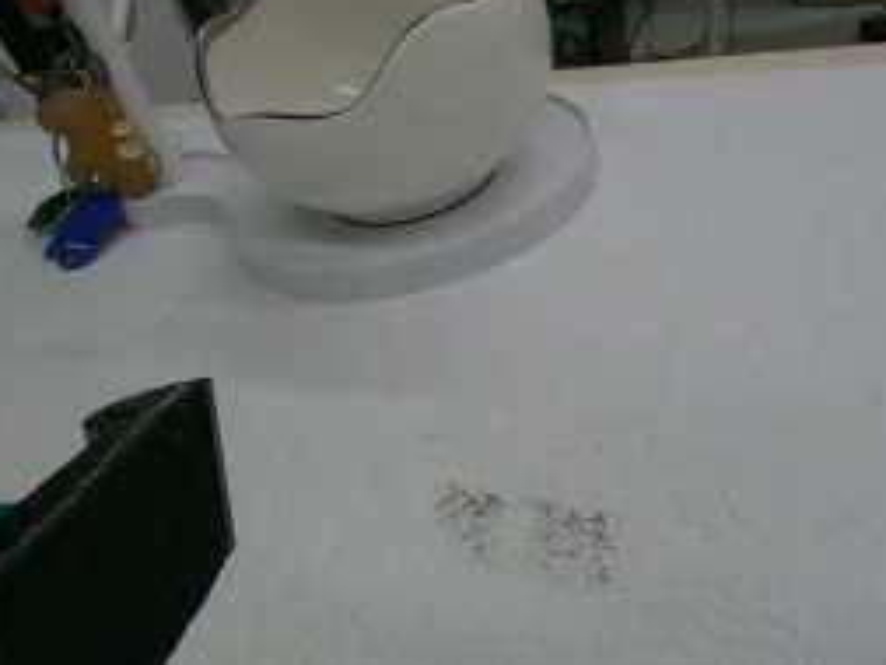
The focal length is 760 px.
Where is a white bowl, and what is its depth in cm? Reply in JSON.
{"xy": [439, 29], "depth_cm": 23.9}
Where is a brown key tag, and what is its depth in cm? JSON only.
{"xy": [78, 117], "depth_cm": 35.5}
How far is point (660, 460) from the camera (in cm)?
20.1
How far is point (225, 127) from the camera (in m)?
0.270
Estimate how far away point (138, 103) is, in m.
0.365
